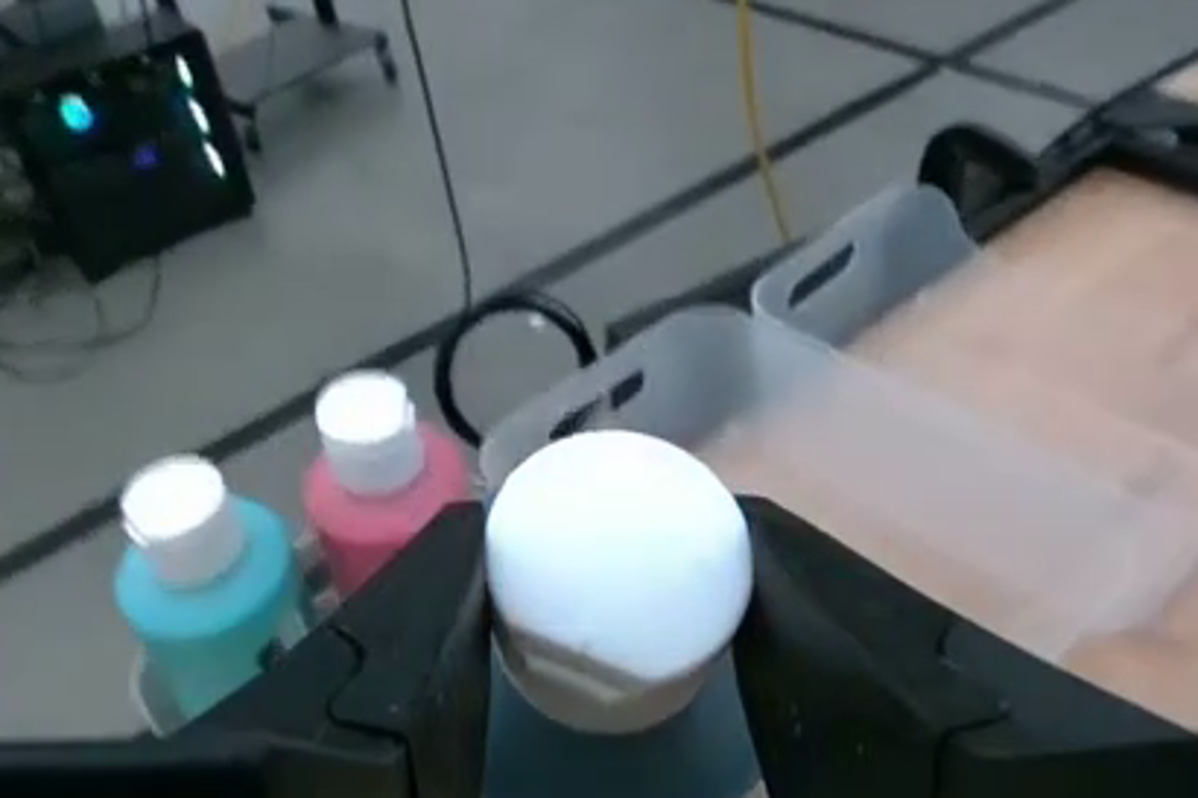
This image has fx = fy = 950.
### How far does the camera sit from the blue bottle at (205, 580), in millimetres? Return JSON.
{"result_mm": 254}

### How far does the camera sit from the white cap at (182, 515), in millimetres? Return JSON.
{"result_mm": 246}

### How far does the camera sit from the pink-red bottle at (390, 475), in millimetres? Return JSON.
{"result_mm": 269}

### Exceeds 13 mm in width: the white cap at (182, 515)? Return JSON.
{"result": true}

